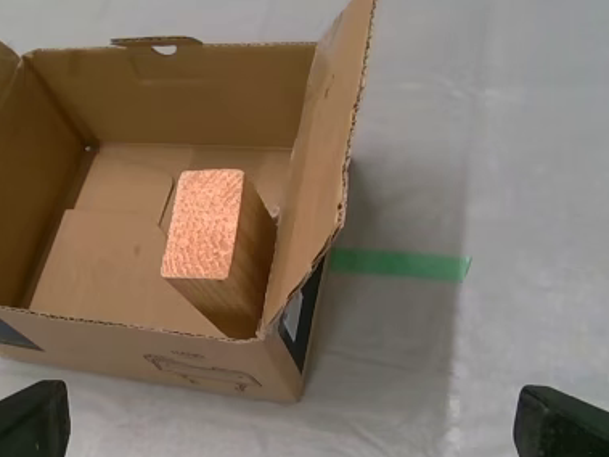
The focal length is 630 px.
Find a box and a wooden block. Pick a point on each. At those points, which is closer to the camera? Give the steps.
Box: at (0, 179), depth ≈ 44.5 cm
Wooden block: at (219, 253), depth ≈ 30.4 cm
Compare the depths: 30.4 < 44.5
Closer to the camera: wooden block
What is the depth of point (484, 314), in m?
0.385
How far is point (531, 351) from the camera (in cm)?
36.8
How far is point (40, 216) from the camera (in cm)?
48.8
